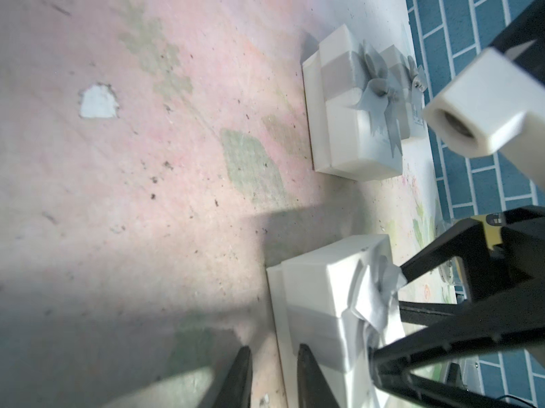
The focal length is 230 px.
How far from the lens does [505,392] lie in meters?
0.464

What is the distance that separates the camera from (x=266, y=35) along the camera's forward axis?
5.28 inches

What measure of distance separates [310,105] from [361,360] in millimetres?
133

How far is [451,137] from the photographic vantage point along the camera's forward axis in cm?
9.7

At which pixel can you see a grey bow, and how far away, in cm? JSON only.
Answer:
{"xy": [378, 89], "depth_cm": 14.1}

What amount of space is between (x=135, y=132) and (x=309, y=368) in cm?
9.4

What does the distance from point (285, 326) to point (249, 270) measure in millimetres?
29

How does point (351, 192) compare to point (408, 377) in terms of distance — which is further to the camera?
point (351, 192)

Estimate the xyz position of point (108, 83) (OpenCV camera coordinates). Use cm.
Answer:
(-5.1, -3.5, 7.5)

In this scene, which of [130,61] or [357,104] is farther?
[357,104]

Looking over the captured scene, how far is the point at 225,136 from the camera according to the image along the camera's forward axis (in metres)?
0.103

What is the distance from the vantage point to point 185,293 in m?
0.079

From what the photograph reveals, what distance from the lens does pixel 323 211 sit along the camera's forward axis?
0.488ft

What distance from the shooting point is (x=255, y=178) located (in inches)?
4.39

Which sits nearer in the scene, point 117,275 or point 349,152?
point 117,275

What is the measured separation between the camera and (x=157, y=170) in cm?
8.0

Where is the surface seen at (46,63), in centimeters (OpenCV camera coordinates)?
(-6.1, -3.6, 6.5)

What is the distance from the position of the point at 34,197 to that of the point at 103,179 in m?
0.015
